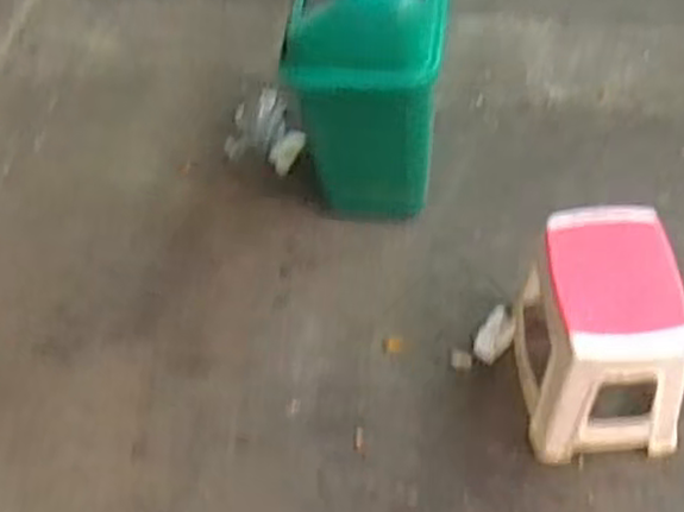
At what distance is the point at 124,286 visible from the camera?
1.884 m

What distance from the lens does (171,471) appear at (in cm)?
160.6

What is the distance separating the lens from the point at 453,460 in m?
1.586

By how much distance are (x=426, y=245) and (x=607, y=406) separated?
546 millimetres

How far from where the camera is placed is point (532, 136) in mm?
2060

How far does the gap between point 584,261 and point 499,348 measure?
344 millimetres

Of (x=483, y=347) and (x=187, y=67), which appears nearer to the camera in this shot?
(x=483, y=347)

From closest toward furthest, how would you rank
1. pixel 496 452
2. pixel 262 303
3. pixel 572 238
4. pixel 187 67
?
pixel 572 238 → pixel 496 452 → pixel 262 303 → pixel 187 67

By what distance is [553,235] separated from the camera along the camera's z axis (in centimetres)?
146.1

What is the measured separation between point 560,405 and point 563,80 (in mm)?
984

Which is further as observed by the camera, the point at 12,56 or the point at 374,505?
the point at 12,56

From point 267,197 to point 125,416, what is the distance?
595 millimetres

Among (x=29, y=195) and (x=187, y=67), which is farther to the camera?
(x=187, y=67)

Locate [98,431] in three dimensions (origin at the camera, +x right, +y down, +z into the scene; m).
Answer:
(-0.466, 0.337, 1.680)

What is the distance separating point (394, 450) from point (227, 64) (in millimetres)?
1161

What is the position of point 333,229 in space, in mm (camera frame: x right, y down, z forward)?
(-18, -58, 1924)

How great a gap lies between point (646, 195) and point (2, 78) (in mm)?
1567

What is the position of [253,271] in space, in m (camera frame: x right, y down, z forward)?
(-0.190, 0.034, 1.892)

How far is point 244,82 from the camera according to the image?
2.220 m

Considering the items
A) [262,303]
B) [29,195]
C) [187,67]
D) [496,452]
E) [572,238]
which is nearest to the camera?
[572,238]

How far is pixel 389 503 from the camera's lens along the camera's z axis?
5.013 ft

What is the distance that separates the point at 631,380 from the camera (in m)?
1.416

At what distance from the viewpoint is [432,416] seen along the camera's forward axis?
64.24 inches
